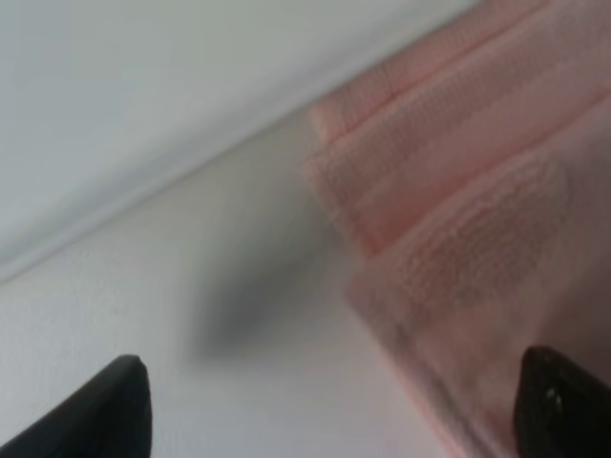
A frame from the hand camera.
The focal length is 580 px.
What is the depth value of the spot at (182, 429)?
5.5 inches
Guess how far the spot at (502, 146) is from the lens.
5.1 inches
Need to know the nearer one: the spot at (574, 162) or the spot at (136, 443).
the spot at (136, 443)
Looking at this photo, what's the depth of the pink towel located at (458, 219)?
5.2 inches
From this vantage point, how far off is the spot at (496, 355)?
5.5 inches
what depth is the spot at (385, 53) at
4.9 inches
